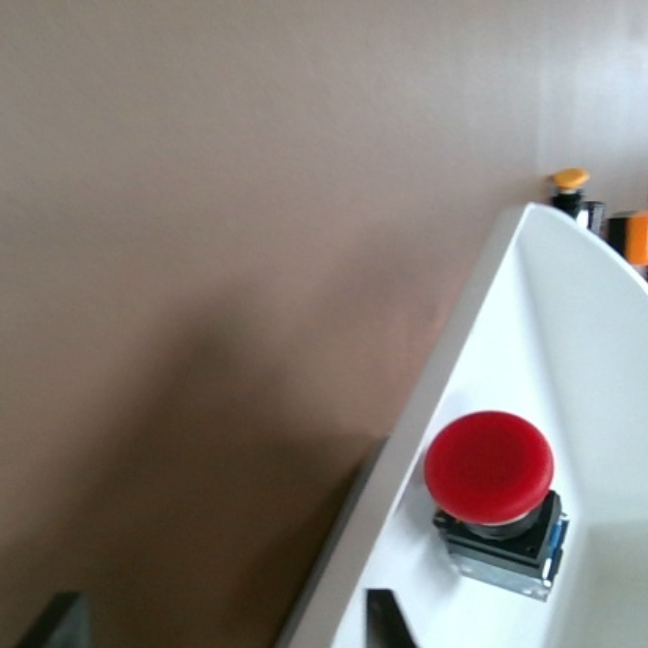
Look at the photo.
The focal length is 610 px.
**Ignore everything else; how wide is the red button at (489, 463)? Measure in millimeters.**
approx. 37 mm

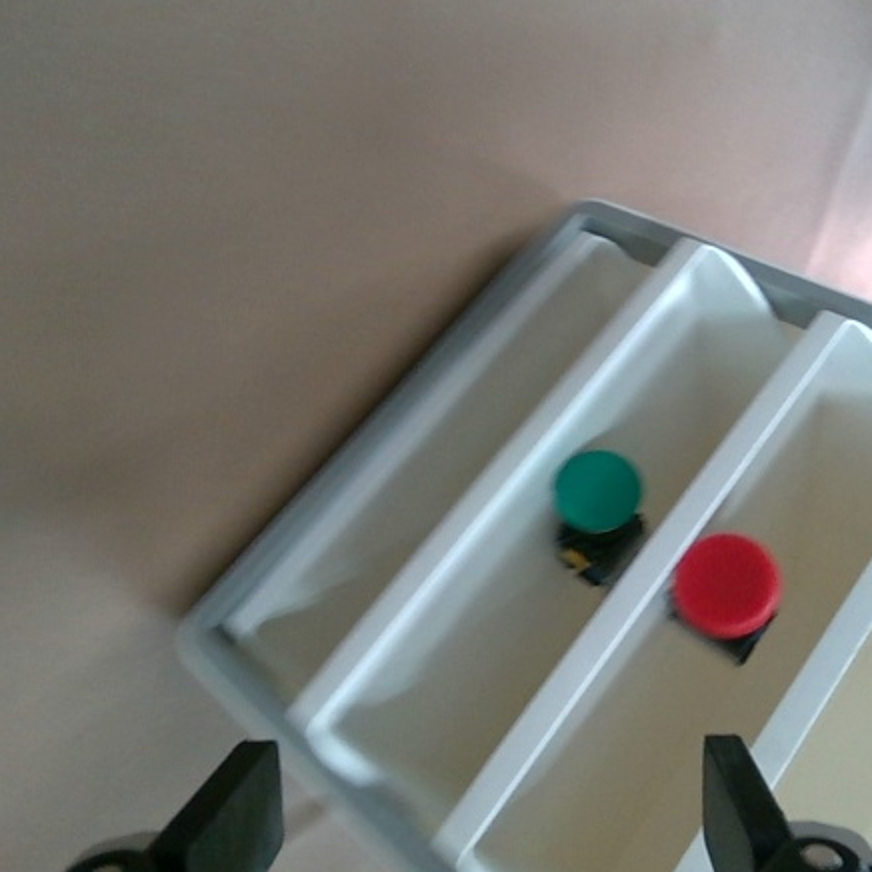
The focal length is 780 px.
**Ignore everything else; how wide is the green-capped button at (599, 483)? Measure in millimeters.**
approx. 37 mm

